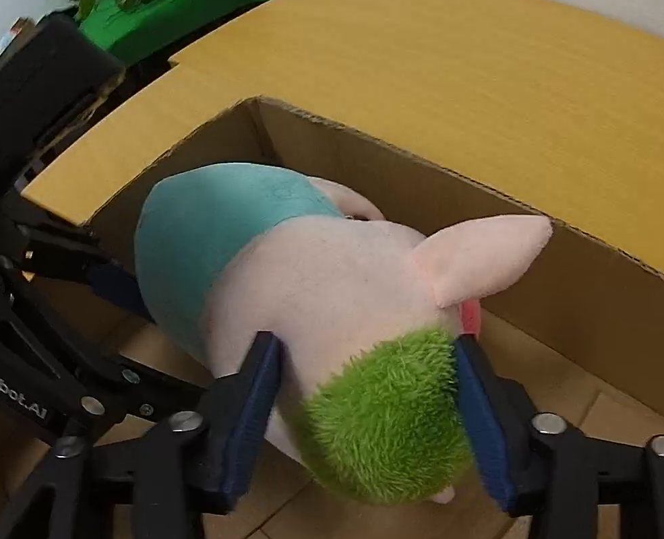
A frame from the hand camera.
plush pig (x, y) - x=327, y=301
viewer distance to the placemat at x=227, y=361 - not found
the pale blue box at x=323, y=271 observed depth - not in view
